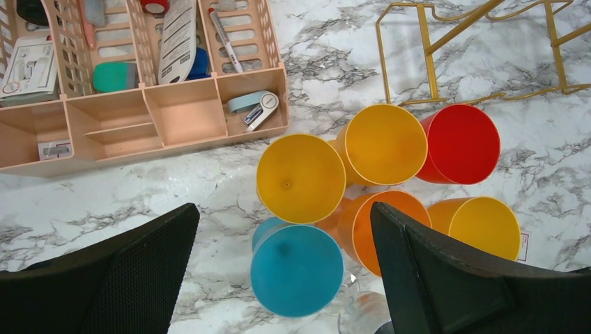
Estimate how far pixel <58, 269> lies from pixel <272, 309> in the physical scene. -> ~217 mm
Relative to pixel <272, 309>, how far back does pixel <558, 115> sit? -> ~272 mm
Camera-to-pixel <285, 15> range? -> ~465 mm
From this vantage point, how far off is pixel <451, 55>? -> ~507 mm
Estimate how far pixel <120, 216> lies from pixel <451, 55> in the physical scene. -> ~568 mm
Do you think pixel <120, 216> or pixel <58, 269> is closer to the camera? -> pixel <58, 269>
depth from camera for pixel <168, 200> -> ~409 mm
